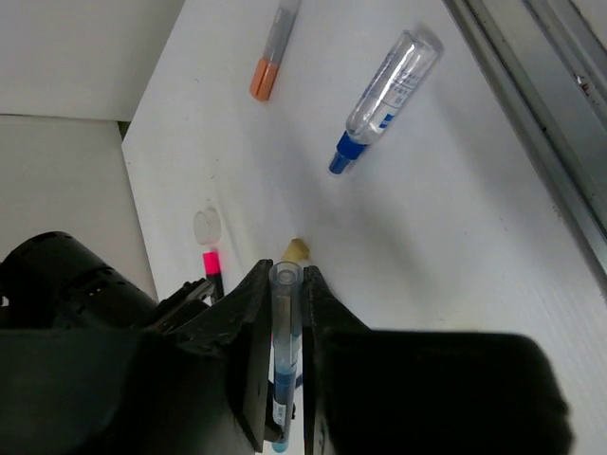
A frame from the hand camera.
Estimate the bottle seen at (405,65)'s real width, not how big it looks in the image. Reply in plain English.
That'd be about 1.2 in.

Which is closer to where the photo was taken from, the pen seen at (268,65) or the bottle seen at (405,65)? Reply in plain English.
The bottle is nearer.

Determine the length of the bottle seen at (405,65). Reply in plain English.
That's around 5.0 in.

